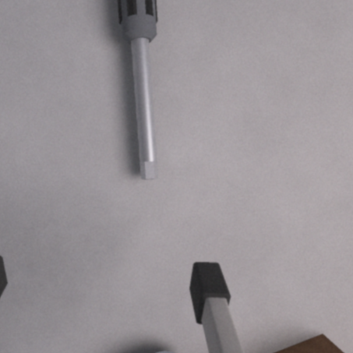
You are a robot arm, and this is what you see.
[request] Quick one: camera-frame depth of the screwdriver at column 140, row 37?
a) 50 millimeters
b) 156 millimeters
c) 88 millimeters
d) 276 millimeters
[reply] b
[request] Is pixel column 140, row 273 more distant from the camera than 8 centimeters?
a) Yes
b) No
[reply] a
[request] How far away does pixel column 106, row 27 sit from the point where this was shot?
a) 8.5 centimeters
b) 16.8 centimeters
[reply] b
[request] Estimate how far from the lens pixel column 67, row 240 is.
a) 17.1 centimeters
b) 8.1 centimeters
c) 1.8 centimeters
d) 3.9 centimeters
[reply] a
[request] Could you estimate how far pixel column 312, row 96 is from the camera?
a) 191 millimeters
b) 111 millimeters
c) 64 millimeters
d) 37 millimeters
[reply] a
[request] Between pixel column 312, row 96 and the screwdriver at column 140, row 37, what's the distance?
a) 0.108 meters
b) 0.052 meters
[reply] a
